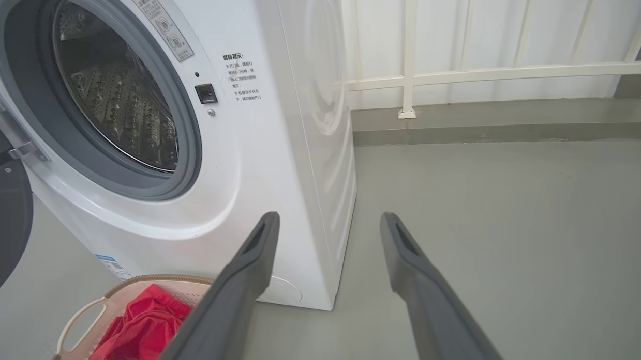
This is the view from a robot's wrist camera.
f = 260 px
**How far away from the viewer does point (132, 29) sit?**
9.9 inches

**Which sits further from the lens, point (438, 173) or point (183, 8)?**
point (438, 173)

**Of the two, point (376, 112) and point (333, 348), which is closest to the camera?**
point (333, 348)

